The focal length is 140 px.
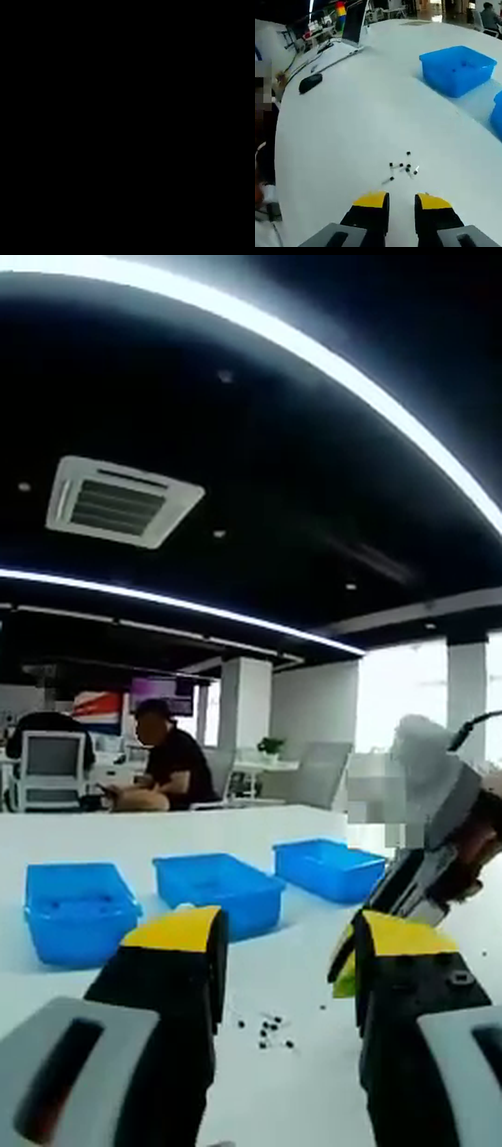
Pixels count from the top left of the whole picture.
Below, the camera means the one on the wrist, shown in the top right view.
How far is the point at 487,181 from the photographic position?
126 millimetres

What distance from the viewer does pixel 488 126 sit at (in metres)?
0.176

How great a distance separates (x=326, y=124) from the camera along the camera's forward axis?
27.9cm

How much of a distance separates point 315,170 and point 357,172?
0.085 metres

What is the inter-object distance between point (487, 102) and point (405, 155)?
199mm

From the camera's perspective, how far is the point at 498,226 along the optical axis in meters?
0.080

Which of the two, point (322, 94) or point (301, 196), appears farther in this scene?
point (322, 94)

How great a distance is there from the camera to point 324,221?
15.2 centimetres

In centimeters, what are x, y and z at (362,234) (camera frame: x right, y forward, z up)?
(-1.1, 5.1, -5.5)

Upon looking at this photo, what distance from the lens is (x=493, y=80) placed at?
0.801 ft

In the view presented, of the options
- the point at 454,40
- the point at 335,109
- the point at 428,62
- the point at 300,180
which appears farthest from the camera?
the point at 454,40

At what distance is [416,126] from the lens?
0.216 m

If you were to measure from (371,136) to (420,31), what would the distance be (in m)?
0.732

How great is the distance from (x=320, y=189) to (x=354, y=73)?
0.338 meters

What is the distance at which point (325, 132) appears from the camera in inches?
10.42

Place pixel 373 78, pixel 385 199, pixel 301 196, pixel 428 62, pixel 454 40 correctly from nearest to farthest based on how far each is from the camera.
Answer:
pixel 385 199 < pixel 301 196 < pixel 428 62 < pixel 373 78 < pixel 454 40

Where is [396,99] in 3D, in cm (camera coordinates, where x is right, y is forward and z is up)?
(3.6, 27.1, 4.9)

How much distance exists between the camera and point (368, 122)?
0.816 ft

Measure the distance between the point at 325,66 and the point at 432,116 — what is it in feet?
1.593

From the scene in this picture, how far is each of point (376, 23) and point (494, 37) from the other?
1158 mm

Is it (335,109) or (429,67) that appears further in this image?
(335,109)

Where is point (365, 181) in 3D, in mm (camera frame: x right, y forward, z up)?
(-20, 179, -81)

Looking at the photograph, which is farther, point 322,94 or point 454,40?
point 454,40
